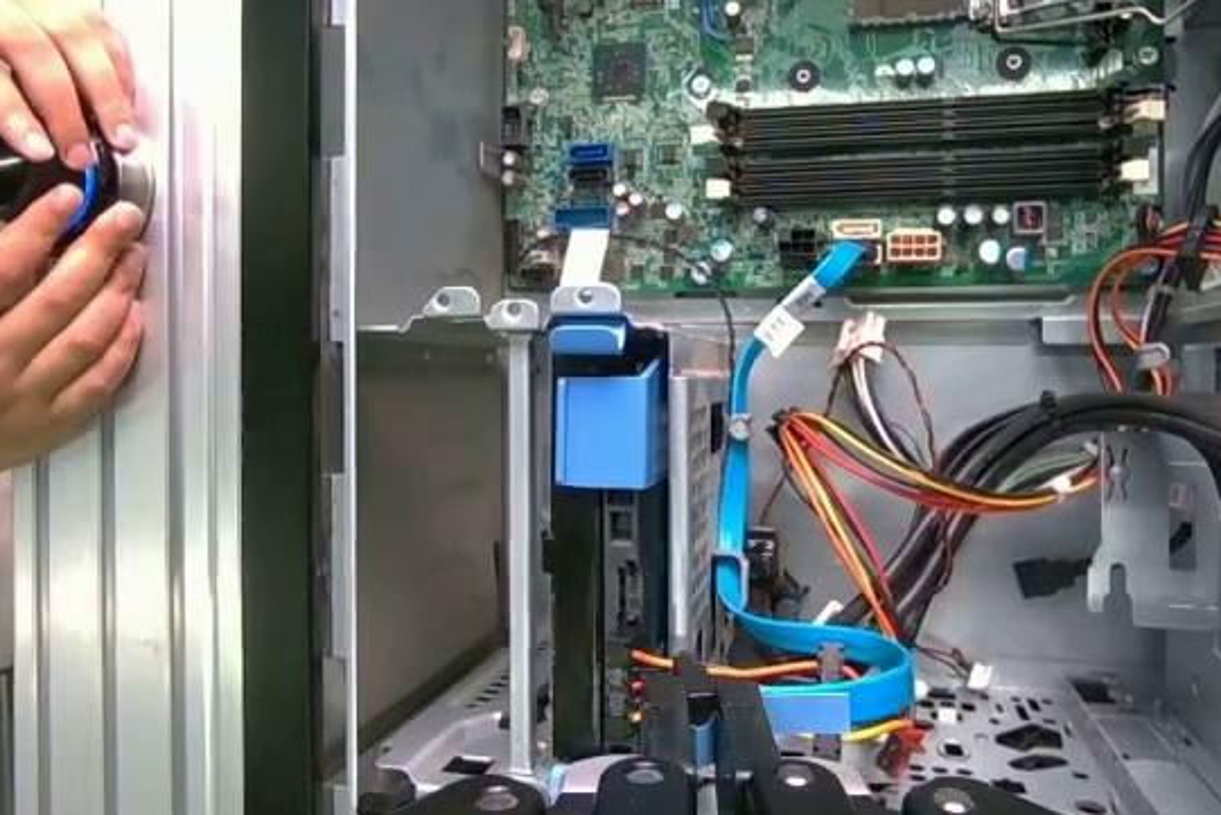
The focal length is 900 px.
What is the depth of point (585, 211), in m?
0.349
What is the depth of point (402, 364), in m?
0.282
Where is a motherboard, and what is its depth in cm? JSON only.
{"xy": [777, 53], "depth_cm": 33.8}
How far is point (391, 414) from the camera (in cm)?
27.8
